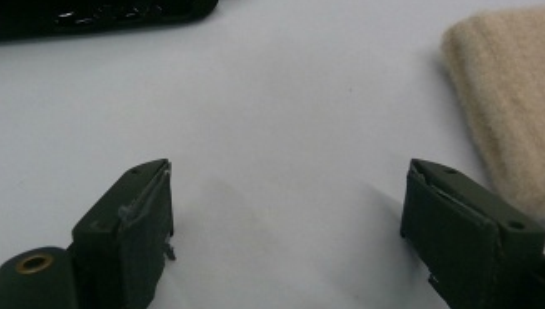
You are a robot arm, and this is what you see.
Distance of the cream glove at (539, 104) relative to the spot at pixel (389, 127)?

43 millimeters.

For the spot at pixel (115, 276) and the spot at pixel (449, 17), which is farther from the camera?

The spot at pixel (449, 17).

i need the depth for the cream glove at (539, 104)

113 millimeters.

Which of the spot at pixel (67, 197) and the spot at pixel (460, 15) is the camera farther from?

The spot at pixel (460, 15).

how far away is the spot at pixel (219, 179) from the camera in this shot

117 millimeters.

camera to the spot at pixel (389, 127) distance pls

129 millimeters.

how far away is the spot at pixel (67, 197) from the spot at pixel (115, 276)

64 millimeters.

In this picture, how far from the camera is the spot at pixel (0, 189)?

112 millimeters.

